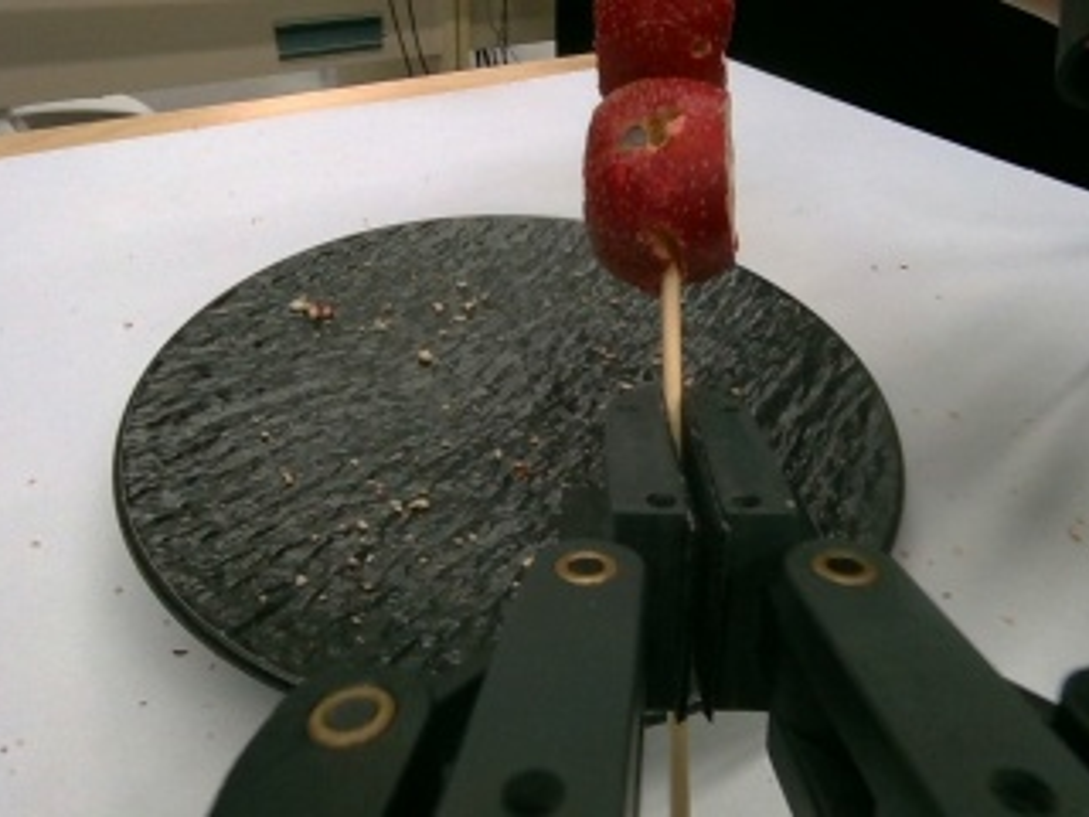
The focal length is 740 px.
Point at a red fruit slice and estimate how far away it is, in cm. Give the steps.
Pixel: (661, 39)
Edges: (597, 47), (723, 47)
Size in the image = 723 − 597 = 126 px
Physical size ≈ 1.9 cm
Distance = focal length × physical size ÷ size in the image = 740 × 1.9 ÷ 126 = 11.2 cm
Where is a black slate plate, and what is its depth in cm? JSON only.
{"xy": [352, 451], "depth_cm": 20.0}
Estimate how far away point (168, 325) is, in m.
0.254
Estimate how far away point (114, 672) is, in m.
0.158
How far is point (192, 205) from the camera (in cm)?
32.2
